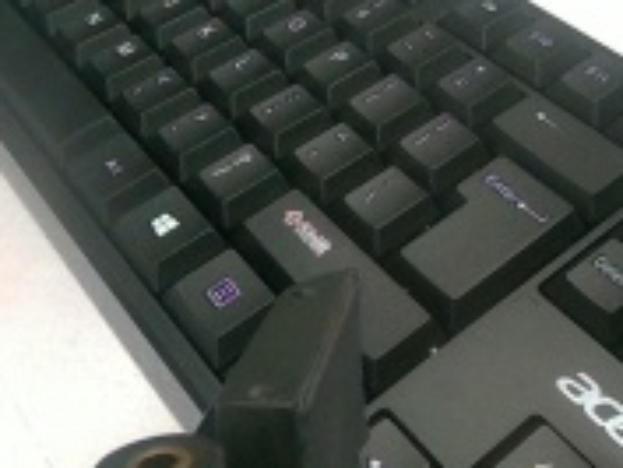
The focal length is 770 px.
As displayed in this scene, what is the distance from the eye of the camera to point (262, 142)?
0.184 m

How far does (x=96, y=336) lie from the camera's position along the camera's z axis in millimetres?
177

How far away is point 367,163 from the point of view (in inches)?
6.69

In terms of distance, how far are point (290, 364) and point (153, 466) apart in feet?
0.054

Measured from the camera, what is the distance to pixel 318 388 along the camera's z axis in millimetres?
77

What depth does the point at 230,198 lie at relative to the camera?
0.168 m

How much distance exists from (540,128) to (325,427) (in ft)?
0.356

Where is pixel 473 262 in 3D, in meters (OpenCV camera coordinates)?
(0.032, 0.005, 0.146)

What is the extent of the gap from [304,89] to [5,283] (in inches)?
3.25

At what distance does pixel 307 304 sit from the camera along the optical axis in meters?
0.093

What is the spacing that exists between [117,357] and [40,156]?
55mm

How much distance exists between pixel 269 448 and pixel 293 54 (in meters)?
0.141

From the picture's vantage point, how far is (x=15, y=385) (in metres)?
0.172

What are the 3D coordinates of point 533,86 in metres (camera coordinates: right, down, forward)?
(0.053, -0.035, 0.179)

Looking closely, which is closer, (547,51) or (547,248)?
(547,248)

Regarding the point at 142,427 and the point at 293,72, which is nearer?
the point at 142,427

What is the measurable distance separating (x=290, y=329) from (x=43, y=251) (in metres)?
0.125

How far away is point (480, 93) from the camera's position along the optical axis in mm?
175

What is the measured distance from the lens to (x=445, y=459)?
125 mm

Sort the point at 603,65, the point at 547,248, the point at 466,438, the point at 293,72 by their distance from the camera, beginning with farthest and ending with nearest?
1. the point at 293,72
2. the point at 603,65
3. the point at 547,248
4. the point at 466,438

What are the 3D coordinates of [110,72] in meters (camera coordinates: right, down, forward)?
(-0.048, -0.040, 0.206)

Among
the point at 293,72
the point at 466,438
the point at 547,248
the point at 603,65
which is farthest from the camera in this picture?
the point at 293,72

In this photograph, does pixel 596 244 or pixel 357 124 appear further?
pixel 357 124
